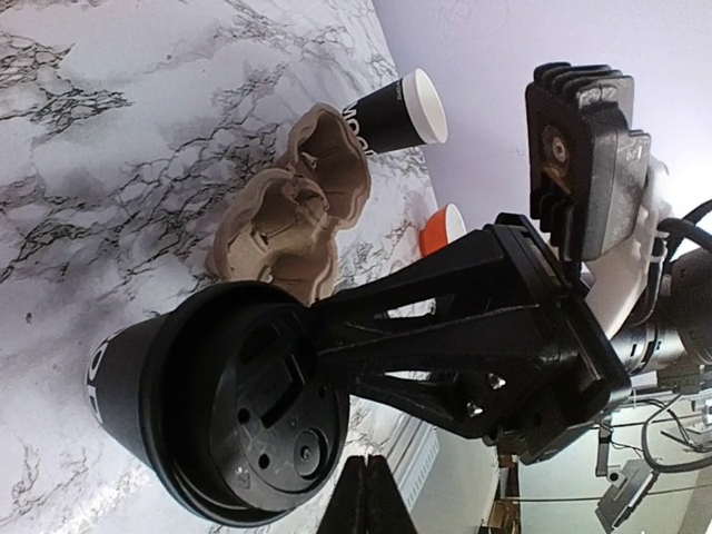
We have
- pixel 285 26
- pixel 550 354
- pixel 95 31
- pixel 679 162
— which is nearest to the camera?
pixel 550 354

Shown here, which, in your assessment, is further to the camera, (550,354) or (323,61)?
(323,61)

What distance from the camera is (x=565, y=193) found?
3.73 inches

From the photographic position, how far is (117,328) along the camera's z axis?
17.5cm

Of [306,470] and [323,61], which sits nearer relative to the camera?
[306,470]

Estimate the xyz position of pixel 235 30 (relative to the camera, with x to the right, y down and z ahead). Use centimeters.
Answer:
(-11.6, -22.2, 28.1)

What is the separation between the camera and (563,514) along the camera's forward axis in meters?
2.703

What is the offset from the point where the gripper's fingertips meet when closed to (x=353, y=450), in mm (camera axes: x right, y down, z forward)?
(-11, 121, 253)

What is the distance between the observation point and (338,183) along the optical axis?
13.98 inches

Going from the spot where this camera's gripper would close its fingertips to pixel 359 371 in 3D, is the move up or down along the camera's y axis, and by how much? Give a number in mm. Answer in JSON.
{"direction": "up", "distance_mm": 21}

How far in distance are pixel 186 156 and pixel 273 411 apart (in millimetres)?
194

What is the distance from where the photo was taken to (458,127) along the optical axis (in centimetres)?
69.3

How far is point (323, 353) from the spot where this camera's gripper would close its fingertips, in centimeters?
4.5

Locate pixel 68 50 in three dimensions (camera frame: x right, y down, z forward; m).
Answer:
(-0.177, -0.135, 0.150)

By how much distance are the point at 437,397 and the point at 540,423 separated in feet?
0.142

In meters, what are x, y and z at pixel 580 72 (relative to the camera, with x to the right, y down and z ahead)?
(0.056, -0.052, 0.076)

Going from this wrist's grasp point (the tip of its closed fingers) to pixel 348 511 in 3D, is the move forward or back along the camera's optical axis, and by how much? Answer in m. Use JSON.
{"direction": "back", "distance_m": 0.027}

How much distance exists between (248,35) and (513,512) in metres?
4.009

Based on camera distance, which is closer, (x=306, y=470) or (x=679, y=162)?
(x=306, y=470)

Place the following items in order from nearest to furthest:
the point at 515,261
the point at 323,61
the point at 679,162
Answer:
the point at 515,261, the point at 323,61, the point at 679,162

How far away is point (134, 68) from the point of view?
0.634 feet

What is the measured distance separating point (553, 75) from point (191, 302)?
0.121 metres

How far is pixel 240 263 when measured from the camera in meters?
0.261

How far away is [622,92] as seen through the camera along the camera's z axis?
0.235 ft

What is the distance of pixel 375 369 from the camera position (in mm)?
123

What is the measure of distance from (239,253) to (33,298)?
0.483 feet

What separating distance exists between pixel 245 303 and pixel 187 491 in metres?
0.063
